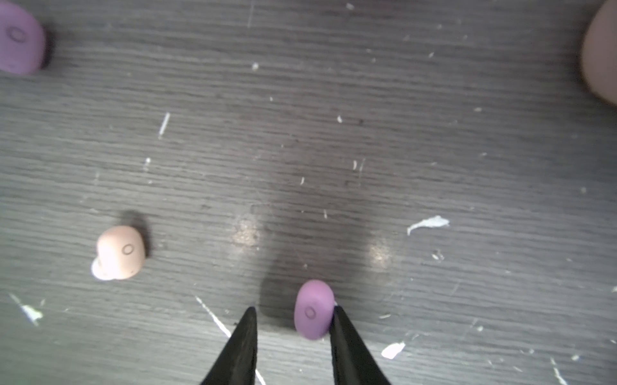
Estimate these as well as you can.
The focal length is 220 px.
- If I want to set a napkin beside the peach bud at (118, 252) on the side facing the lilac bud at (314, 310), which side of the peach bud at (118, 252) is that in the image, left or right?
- Right.
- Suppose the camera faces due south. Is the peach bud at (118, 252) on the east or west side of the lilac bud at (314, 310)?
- East.
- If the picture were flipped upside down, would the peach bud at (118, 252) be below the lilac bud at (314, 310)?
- Yes.
